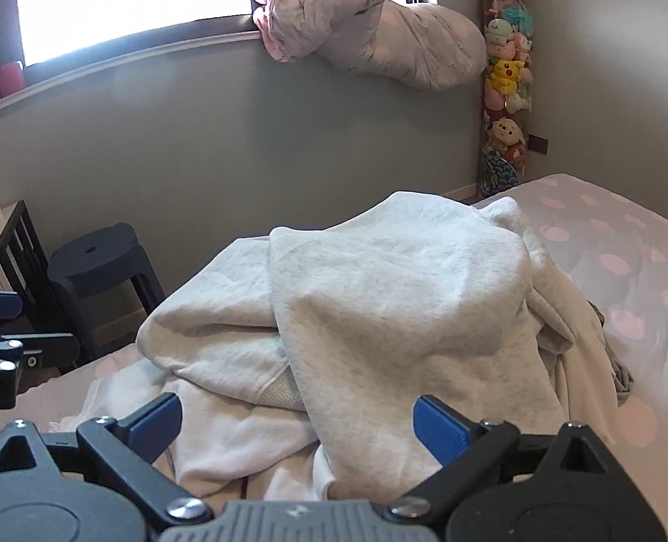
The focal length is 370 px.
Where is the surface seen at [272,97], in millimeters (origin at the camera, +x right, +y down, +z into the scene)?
(-197, -601, 1202)

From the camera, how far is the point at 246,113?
1175 mm

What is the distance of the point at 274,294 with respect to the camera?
280 mm

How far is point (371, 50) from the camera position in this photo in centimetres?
115.6

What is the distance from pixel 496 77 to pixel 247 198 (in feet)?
4.545

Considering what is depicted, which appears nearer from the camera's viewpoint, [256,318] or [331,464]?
[331,464]

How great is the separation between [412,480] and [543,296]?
179 mm

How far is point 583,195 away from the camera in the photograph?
88.5 cm

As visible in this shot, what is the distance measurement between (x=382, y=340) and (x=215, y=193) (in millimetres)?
1133

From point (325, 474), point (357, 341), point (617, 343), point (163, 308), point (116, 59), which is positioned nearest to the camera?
point (325, 474)

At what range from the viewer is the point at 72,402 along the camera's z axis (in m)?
0.374

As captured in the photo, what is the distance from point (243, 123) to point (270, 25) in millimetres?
365

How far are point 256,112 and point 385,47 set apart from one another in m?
0.524

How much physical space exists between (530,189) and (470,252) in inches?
30.57

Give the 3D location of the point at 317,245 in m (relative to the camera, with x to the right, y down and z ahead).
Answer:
(-0.014, -0.021, 0.322)

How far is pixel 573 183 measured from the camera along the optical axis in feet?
3.185

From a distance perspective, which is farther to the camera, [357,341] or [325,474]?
[357,341]

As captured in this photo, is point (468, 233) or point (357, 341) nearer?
point (357, 341)

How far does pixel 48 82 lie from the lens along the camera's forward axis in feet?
2.453

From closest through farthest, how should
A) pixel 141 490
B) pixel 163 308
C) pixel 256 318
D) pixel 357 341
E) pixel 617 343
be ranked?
pixel 141 490, pixel 357 341, pixel 256 318, pixel 163 308, pixel 617 343

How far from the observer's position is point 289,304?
0.265m

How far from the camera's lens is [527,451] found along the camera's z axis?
8.0 cm

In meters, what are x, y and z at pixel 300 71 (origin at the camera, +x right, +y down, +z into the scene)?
(-0.103, -0.709, 1.210)
